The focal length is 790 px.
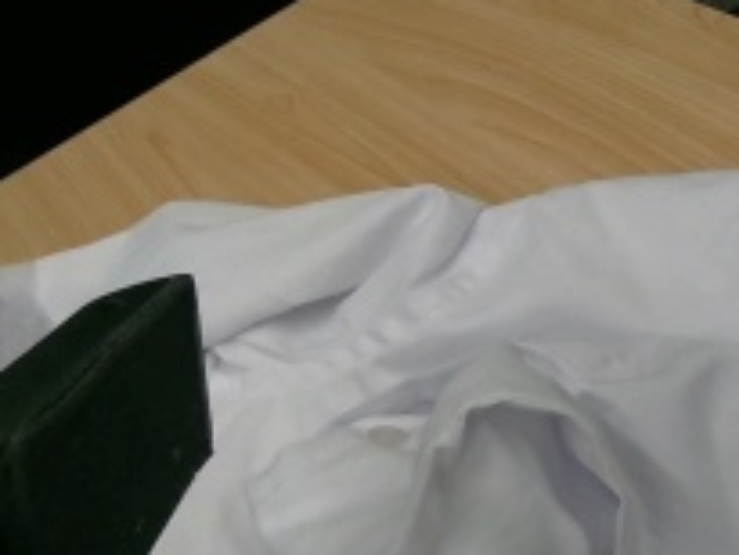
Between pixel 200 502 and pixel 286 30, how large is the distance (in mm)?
282

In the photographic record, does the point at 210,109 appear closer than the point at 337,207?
No

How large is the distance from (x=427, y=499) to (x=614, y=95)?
0.244 metres

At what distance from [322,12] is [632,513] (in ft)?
1.183

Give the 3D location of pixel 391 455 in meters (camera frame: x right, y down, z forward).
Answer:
(0.006, 0.046, 0.204)

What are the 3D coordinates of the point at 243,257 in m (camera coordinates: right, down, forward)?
(-0.046, -0.008, 0.298)

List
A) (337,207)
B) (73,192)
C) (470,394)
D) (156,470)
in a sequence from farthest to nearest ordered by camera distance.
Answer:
(73,192) > (337,207) > (470,394) > (156,470)

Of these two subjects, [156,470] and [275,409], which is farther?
[275,409]

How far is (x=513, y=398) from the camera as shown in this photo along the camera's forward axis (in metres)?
0.156

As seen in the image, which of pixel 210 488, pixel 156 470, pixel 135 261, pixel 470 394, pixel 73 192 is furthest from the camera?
pixel 73 192

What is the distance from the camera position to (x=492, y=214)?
282 millimetres

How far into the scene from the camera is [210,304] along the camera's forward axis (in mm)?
294

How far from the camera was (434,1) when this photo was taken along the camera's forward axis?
42.9 centimetres

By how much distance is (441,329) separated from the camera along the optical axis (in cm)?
25.4

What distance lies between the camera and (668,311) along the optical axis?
239 millimetres

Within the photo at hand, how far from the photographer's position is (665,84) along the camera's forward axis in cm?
33.8

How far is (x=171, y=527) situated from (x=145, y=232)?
12.8 cm

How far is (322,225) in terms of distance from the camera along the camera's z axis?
0.292 meters

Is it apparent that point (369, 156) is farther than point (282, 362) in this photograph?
Yes

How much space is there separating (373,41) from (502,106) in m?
0.098

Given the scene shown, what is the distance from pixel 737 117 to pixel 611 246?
11.2 centimetres

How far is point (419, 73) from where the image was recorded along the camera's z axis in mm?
390

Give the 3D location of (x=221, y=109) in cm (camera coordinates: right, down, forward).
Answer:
(-7.5, -8.6, 41.4)
